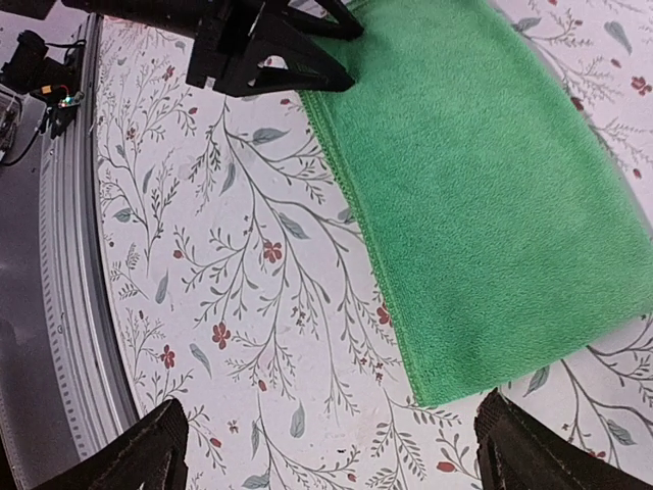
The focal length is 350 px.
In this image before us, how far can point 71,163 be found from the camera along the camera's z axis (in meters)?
0.374

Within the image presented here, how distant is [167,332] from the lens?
260 mm

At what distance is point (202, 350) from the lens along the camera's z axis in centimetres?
24.3

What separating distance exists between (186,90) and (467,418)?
0.355 meters

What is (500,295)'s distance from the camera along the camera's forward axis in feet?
0.549

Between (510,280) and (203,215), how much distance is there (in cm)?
22.0

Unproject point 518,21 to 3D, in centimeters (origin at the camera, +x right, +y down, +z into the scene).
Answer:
(13.8, -16.0, 19.1)

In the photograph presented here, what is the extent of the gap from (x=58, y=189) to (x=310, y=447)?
1.487 ft

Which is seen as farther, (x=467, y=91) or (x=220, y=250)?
(x=220, y=250)

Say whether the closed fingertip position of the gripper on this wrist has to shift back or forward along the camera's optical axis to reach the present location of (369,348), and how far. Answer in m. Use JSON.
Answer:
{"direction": "forward", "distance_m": 0.106}

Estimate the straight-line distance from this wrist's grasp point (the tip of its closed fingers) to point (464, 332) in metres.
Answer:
0.106

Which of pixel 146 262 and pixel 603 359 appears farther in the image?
pixel 146 262

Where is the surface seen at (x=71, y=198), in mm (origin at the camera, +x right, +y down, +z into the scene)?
(-326, -56, 358)

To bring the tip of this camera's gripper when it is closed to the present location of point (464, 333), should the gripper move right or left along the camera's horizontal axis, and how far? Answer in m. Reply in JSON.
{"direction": "right", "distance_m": 0.072}

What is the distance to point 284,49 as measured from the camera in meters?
0.172

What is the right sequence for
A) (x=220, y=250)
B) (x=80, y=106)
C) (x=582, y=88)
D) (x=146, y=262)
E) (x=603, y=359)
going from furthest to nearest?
(x=80, y=106)
(x=146, y=262)
(x=220, y=250)
(x=582, y=88)
(x=603, y=359)

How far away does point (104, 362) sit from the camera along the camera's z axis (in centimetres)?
29.0

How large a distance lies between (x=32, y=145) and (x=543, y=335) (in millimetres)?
758

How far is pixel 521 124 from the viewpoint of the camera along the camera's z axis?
17.4 cm

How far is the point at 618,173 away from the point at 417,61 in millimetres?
148

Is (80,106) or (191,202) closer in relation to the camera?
(191,202)

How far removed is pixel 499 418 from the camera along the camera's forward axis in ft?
0.265

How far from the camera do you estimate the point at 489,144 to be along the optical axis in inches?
7.10

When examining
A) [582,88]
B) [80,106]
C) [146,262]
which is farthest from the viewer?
[80,106]

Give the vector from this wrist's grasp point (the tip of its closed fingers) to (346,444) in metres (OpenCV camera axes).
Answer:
(0.010, 0.075, 0.100)

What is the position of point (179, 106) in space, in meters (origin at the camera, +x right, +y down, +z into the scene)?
(-0.144, -0.132, 0.299)

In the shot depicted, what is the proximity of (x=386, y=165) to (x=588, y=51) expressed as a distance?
17.3 cm
